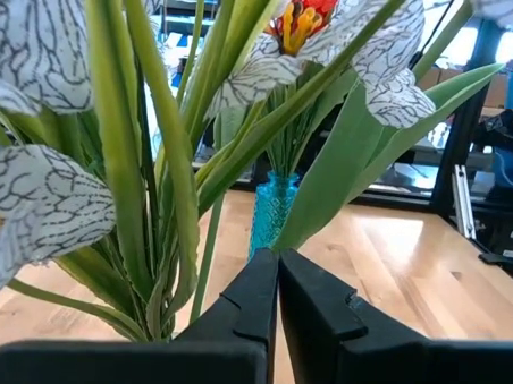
1. Checking: how far is the teal vase from my camera right now in metres? Just the number.
0.405
